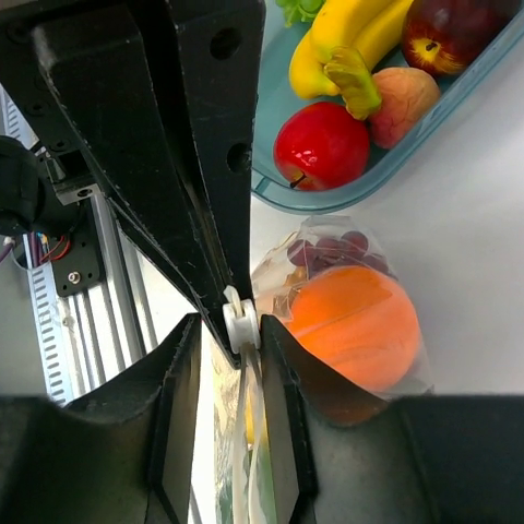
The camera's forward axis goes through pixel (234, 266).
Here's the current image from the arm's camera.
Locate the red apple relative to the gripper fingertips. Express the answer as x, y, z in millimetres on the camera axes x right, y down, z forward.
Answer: [71, -118, 196]
